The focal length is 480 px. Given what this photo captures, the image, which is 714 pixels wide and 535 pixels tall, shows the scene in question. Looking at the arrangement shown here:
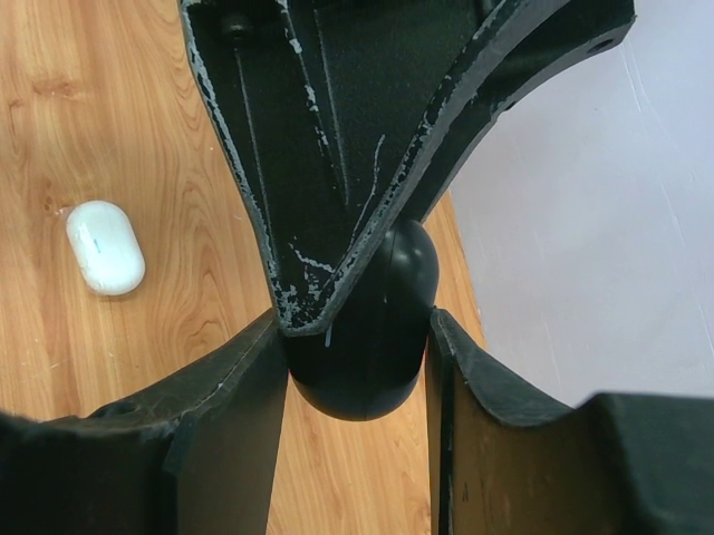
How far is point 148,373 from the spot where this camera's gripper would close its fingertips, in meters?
0.255

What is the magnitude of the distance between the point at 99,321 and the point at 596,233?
0.448 metres

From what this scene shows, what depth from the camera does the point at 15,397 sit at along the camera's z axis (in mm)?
299

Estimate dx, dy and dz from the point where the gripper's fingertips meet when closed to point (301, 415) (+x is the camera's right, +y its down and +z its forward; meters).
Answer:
(-0.045, 0.110, 0.264)

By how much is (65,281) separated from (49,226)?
3.9cm

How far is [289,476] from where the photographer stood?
0.394m

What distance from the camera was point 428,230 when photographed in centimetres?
56.8

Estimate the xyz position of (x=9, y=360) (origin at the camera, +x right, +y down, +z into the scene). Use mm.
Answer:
(-216, 58, 301)

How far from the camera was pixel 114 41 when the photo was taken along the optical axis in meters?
0.389

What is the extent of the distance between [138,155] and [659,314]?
47.6cm

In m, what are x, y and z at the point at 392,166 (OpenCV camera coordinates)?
(0.008, -0.022, 0.103)

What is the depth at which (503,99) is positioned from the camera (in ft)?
0.444

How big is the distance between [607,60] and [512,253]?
0.217 m

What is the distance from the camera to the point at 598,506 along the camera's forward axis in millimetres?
36

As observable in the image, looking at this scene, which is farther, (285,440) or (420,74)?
(285,440)

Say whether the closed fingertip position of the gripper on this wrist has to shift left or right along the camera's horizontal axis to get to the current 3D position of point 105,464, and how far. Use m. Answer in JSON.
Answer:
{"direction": "left", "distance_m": 0.024}

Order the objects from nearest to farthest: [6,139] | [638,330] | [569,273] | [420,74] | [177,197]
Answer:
[420,74]
[6,139]
[177,197]
[638,330]
[569,273]

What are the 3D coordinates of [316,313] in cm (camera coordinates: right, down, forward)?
(-1.0, 1.1, 11.5)

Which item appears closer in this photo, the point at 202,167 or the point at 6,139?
the point at 6,139

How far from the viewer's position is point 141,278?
0.346 m

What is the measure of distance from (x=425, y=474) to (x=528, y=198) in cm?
31.4

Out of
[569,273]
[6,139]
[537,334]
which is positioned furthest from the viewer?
[537,334]

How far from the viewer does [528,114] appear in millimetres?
521

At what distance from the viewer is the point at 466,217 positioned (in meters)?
0.593

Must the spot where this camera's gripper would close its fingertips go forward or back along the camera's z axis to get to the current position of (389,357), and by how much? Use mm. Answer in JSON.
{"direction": "back", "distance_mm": 20}

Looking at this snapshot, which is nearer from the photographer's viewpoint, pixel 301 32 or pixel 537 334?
pixel 301 32

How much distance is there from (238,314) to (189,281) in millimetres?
48
